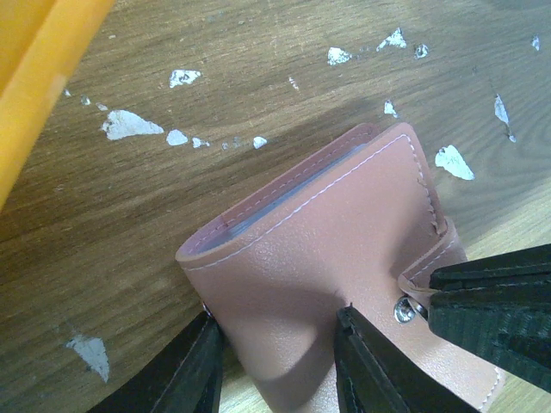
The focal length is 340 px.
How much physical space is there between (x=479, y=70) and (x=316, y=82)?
7.5cm

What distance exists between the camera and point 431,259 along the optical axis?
0.342 ft

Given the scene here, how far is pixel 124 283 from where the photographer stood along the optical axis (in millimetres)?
87

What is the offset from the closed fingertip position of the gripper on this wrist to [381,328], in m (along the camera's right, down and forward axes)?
(0.031, 0.001, 0.005)

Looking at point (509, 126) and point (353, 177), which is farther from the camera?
point (509, 126)

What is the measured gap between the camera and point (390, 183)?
94 millimetres

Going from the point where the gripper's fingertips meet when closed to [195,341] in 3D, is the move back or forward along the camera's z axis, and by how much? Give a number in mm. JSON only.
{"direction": "back", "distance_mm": 23}

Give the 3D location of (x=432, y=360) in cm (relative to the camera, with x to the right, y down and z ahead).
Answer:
(5.3, 5.0, 11.1)

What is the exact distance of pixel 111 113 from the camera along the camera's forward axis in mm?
83

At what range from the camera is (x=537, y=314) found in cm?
7.0

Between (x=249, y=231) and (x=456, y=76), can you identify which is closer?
(x=249, y=231)

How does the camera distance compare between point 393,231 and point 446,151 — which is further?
point 446,151

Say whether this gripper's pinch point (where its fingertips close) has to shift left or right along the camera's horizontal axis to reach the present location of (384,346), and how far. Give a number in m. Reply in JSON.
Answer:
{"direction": "right", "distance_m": 0.021}

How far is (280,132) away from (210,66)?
27mm

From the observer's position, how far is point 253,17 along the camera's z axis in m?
0.095

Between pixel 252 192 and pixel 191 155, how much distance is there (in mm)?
20

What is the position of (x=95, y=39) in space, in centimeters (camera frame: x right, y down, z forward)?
(-4.3, -4.1, 8.0)

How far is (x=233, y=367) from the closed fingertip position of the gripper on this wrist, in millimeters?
19

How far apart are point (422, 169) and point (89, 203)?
0.300ft

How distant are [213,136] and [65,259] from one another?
4.9 cm

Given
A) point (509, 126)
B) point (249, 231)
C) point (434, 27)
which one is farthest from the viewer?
point (509, 126)

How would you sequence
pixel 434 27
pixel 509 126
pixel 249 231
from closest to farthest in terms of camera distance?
pixel 249 231, pixel 434 27, pixel 509 126

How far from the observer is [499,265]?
3.23 inches

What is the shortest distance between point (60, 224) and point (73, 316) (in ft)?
0.076

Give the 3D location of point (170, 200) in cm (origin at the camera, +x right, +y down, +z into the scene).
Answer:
(-2.8, -0.3, 9.0)

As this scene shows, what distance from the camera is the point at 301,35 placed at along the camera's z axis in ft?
0.332

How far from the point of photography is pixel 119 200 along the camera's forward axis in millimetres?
85
